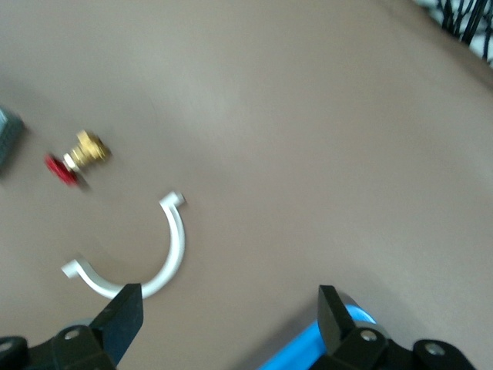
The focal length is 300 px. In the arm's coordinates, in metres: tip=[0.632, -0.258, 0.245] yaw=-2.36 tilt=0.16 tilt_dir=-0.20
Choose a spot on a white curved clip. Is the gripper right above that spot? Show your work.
White curved clip: at (79, 266)
Spot straight below the gripper: (258, 240)
Offset right in the picture ~ -0.251 m
Offset up in the picture ~ -0.031 m
Picture right, in the arm's axes = (cos(yaw), sin(yaw)) = (cos(-2.36), sin(-2.36)) = (-0.710, -0.704)
Picture up, in the arm's axes = (-sin(yaw), cos(yaw)) = (0.704, -0.710)
Move = offset right * picture right + offset up * picture up = -0.251 * (-0.710, -0.704) + (-0.031) * (0.704, -0.710) = (0.156, 0.199) m
Target = tip + move = (0.632, -0.258) + (0.156, 0.199) = (0.788, -0.059) m
Distance to move = sqrt(0.156**2 + 0.199**2) = 0.253 m
Lined up (within 0.02 m)? 0.253 >= 0.02, so no
